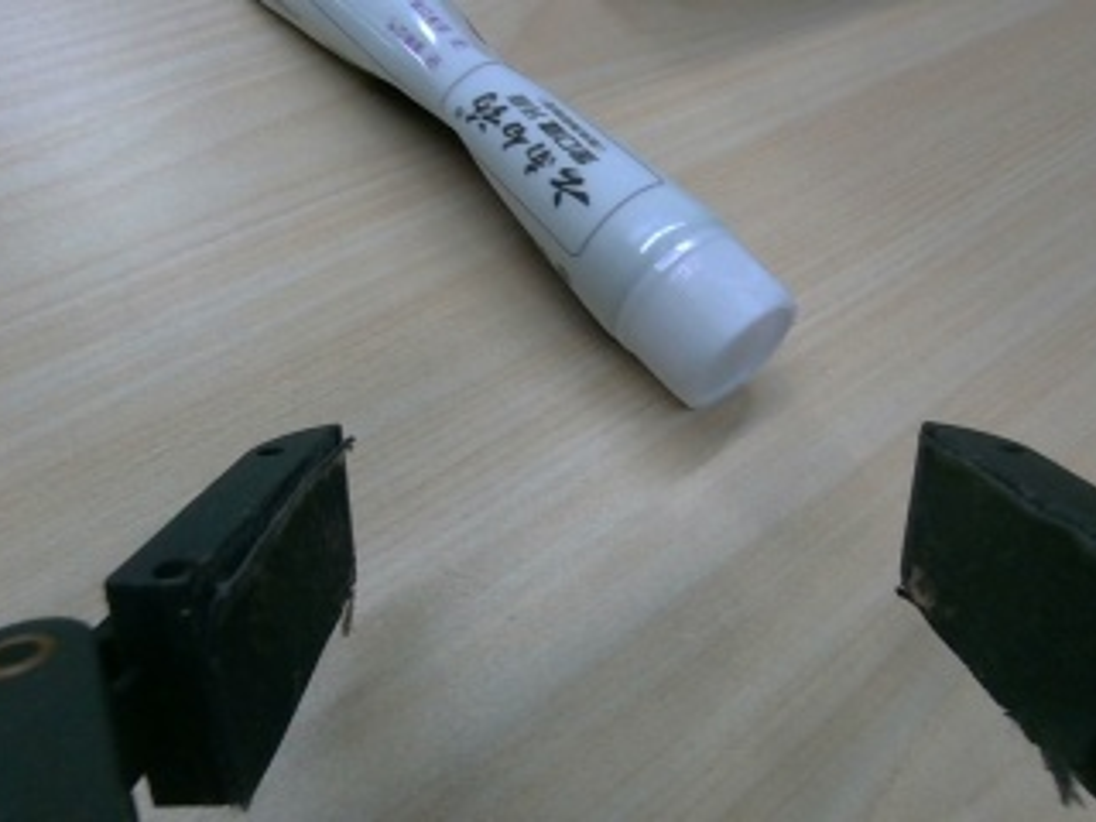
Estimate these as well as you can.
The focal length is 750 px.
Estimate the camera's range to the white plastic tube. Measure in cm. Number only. 12.9
